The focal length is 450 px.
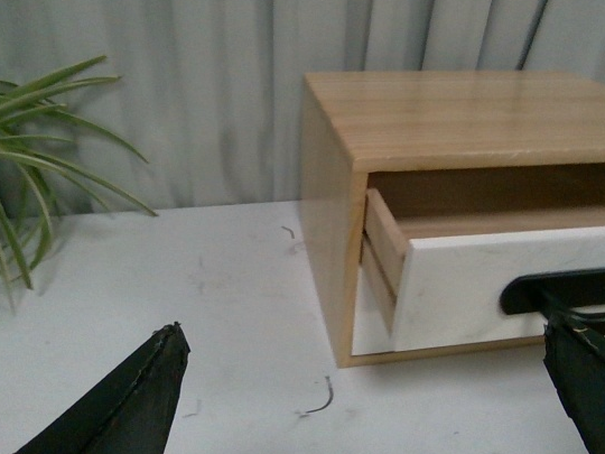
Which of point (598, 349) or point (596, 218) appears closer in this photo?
point (598, 349)

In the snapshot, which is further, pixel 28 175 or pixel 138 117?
pixel 138 117

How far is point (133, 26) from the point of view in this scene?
0.515 meters

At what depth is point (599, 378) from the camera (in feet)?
0.268

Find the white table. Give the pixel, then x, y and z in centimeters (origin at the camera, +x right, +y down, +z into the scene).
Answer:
(224, 318), at (-8.1, 9.6, 47.1)

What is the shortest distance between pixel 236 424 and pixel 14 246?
0.306m

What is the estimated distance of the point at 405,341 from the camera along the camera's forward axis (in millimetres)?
272

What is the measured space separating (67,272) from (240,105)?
0.295 metres

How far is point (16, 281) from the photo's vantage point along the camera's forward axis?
1.674ft

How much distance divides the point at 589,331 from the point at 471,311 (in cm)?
18.4

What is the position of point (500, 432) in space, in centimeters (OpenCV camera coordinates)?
(16.2, 16.8, 36.2)

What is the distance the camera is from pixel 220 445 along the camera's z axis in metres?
0.350

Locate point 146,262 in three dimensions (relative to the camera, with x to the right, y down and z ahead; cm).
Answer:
(-19.1, 4.4, 55.1)

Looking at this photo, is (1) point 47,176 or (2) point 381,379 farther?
(1) point 47,176

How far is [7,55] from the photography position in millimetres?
509

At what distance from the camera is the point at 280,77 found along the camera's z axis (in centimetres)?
56.7

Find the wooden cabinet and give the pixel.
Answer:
(481, 116)

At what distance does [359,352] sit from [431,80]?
1.019 ft

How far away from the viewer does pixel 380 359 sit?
1.361 ft
